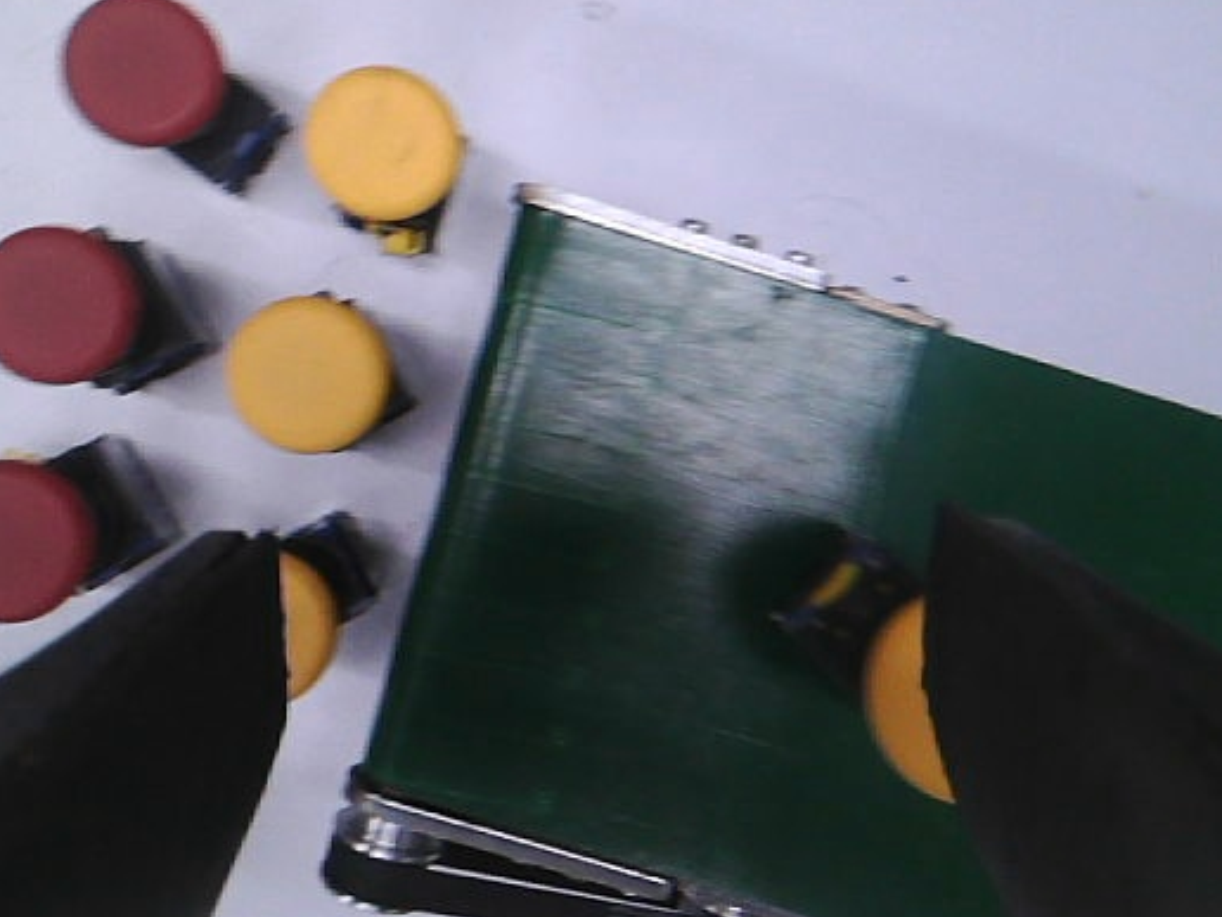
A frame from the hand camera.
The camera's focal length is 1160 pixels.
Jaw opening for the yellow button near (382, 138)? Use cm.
3.8 cm.

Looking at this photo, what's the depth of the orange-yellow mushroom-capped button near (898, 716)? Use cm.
24.5 cm.

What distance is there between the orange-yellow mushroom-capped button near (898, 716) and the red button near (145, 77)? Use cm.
22.3 cm.

